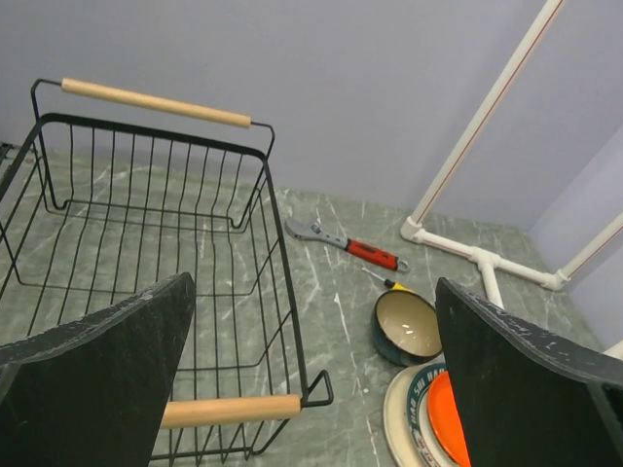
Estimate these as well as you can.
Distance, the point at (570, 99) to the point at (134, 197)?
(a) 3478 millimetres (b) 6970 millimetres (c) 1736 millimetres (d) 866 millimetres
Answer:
d
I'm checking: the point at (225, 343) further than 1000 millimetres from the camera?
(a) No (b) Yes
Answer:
a
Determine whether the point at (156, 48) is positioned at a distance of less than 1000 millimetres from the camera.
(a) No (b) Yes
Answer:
b
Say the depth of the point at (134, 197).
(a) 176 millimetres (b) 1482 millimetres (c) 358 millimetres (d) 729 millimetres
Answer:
d
